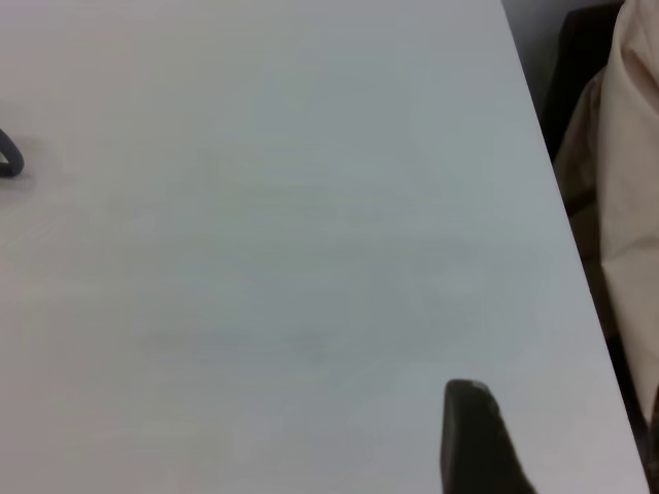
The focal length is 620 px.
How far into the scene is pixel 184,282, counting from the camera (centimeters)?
around 52.3 cm
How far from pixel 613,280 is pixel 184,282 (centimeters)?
around 41.7 cm
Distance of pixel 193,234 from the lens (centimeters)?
around 54.8 cm
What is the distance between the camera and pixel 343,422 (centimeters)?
around 46.8 cm
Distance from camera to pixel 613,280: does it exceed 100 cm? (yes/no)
no
